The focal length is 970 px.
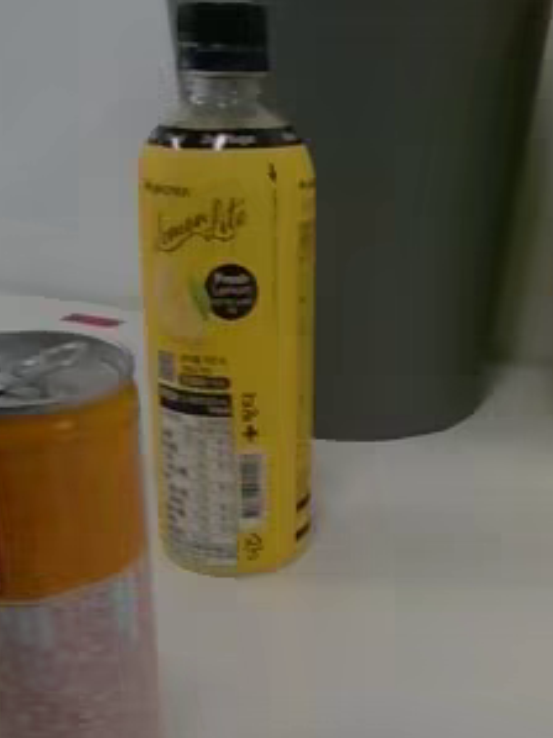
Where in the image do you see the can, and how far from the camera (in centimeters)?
(30, 583), 21.1 centimeters

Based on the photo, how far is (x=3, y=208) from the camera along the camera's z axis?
79.1 cm

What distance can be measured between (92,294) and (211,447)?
0.436 metres

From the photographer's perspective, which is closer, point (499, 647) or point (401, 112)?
point (499, 647)

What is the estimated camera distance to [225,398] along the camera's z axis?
1.180 feet

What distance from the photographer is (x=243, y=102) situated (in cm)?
34.8

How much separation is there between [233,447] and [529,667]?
0.444 ft

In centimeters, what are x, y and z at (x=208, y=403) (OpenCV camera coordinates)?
(-2.4, 1.4, 36.1)

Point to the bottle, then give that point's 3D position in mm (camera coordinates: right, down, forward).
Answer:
(228, 314), at (-16, -18, 350)

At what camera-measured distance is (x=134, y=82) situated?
709 millimetres

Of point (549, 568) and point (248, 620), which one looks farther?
point (549, 568)

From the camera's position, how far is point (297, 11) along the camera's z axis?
1.439ft

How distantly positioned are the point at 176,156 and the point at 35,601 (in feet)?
0.575

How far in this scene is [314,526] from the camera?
42.8 centimetres

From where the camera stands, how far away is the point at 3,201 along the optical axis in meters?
0.790

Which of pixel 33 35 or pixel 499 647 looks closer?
pixel 499 647

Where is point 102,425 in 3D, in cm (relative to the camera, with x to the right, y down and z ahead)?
(-3.6, 1.3, 20.9)

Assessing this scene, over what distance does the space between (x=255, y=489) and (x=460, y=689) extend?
0.111 meters

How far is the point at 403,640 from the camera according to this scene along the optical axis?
34.5 cm
